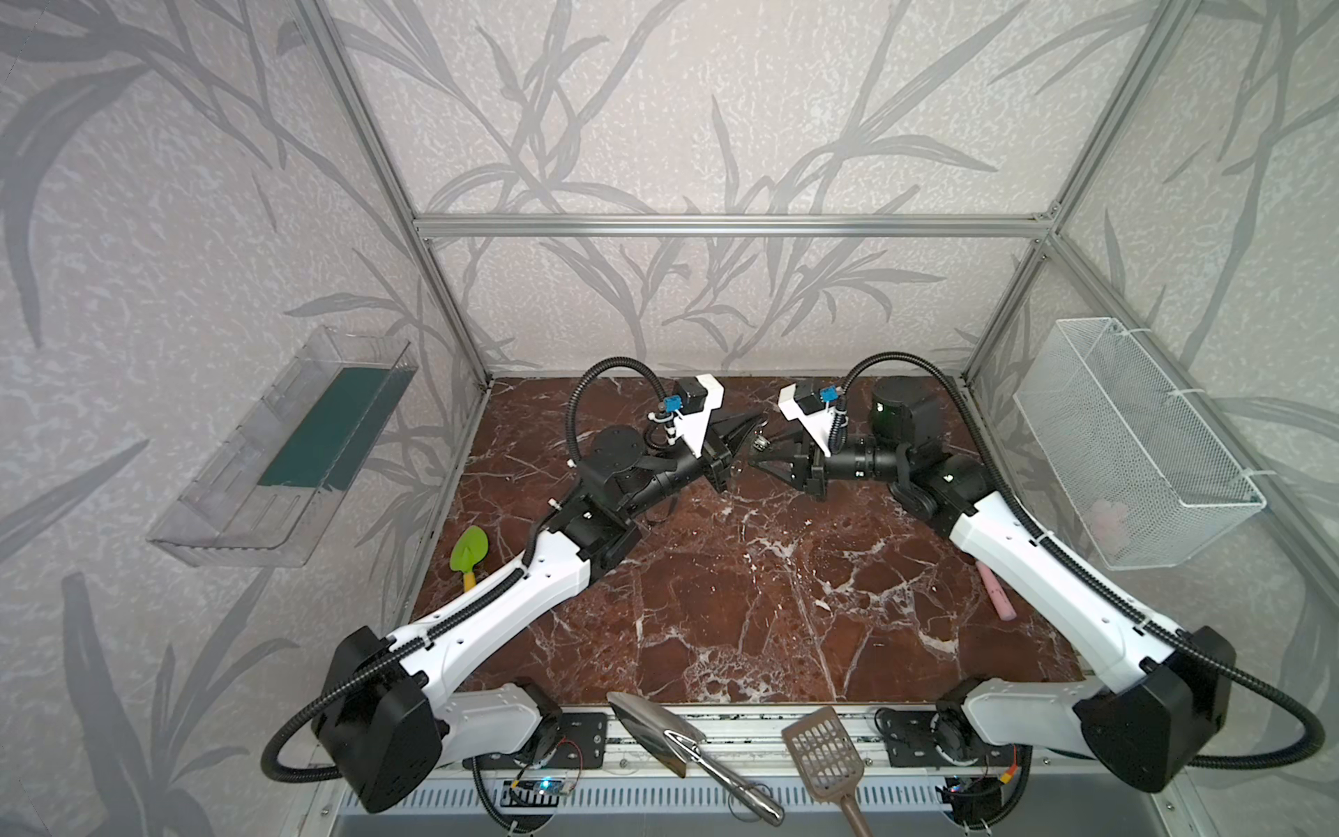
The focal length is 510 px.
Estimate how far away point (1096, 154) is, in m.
0.856
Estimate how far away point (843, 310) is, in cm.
115.2
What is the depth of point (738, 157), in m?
0.890
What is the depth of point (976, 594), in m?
0.906
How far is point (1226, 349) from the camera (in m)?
0.679
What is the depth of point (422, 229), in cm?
94.5
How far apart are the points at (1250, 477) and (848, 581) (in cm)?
54.7
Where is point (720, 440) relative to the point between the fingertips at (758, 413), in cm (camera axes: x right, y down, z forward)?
-5.0, 3.2, -4.7
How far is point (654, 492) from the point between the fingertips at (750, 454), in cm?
15.1
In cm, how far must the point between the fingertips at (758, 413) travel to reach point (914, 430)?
18.7
